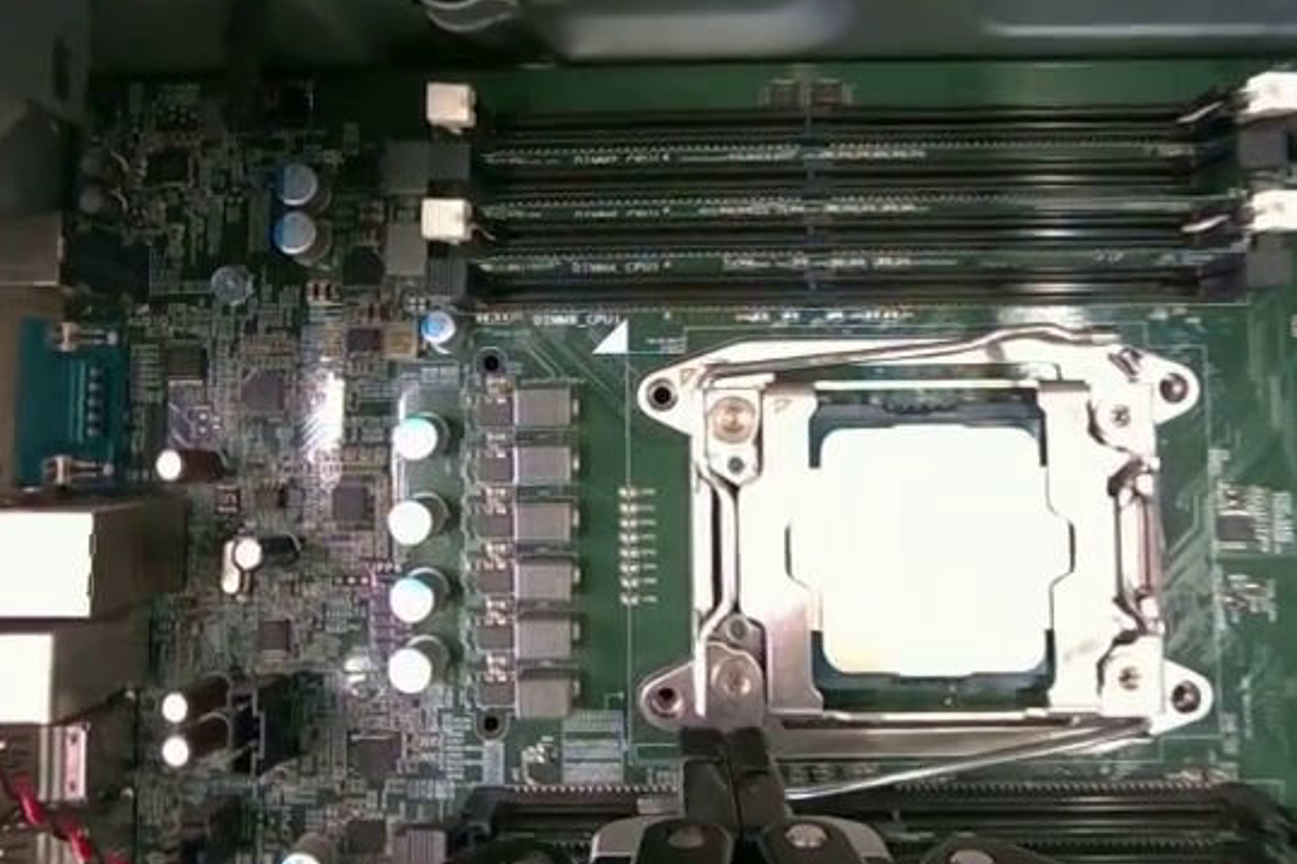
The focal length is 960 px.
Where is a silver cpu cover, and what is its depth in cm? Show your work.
Pixel: (922, 511)
Opposite edges: (692, 554), (1158, 532)
Size in the image = sqrt((1158 - 692)^2 + (554 - 532)^2) = 467 px
Real size ≈ 8.3 cm
Depth = focal length * real size / size in the image = 960 * 8.3 / 467 = 17.1 cm
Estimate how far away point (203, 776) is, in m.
0.17
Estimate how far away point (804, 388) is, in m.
0.17
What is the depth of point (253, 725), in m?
0.16
